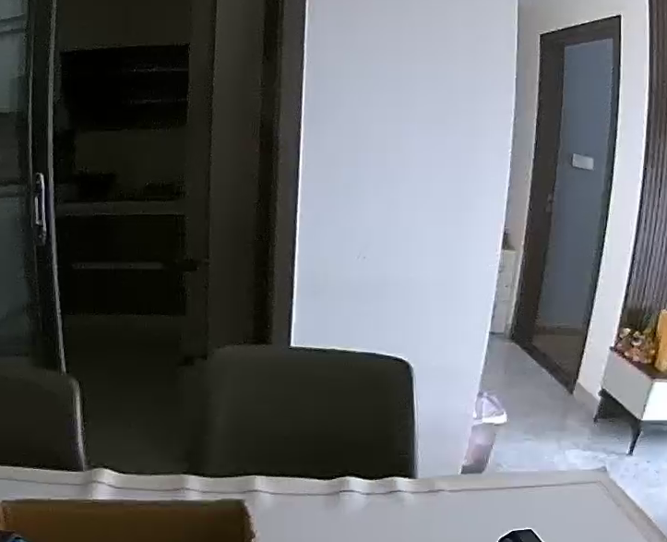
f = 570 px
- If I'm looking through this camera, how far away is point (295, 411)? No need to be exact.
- The camera is 0.9 m from point (295, 411).
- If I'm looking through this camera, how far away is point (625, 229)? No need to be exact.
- The camera is 2.7 m from point (625, 229).
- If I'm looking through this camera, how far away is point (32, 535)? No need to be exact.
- The camera is 0.4 m from point (32, 535).
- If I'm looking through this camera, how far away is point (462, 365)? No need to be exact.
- The camera is 1.7 m from point (462, 365).
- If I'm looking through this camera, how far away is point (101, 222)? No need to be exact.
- The camera is 3.3 m from point (101, 222).
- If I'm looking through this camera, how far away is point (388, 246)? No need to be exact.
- The camera is 1.6 m from point (388, 246).
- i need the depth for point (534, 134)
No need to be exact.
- 3.7 m from the camera.
